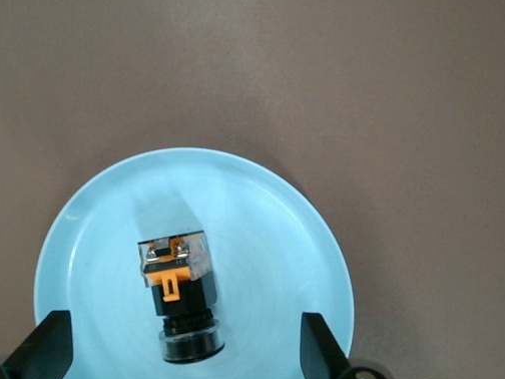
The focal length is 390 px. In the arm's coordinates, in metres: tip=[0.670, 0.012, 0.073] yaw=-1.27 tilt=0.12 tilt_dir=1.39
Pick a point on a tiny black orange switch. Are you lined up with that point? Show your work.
Tiny black orange switch: at (178, 295)
Spot straight below the gripper: (199, 302)
Error right in the image: about -0.010 m
Error up in the image: about 0.005 m
Image right, in the arm's axes = (cos(yaw), sin(yaw)) = (cos(-1.27), sin(-1.27)) = (0.296, -0.955)
Image up, in the arm's axes = (-sin(yaw), cos(yaw)) = (0.955, 0.296)
Move = error right * image right + error up * image up = -0.010 * (0.296, -0.955) + 0.005 * (0.955, 0.296) = (0.002, 0.011) m
New position = tip + move = (0.670, 0.012) + (0.002, 0.011) = (0.672, 0.023) m
Distance to move = sqrt(0.002^2 + 0.011^2) = 0.011 m
Lined up (within 0.02 m)? 0.011 < 0.02, so yes
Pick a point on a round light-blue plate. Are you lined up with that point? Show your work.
Round light-blue plate: at (88, 244)
Spot straight below the gripper: (199, 302)
Error right in the image: about -0.073 m
Error up in the image: about 0.026 m
Image right, in the arm's axes = (cos(yaw), sin(yaw)) = (cos(-1.27), sin(-1.27)) = (0.296, -0.955)
Image up, in the arm's axes = (-sin(yaw), cos(yaw)) = (0.955, 0.296)
Move = error right * image right + error up * image up = -0.073 * (0.296, -0.955) + 0.026 * (0.955, 0.296) = (0.003, 0.077) m
New position = tip + move = (0.670, 0.012) + (0.003, 0.077) = (0.673, 0.089) m
Distance to move = sqrt(0.003^2 + 0.077^2) = 0.077 m
Lined up (within 0.02 m)? 0.077 >= 0.02, so no
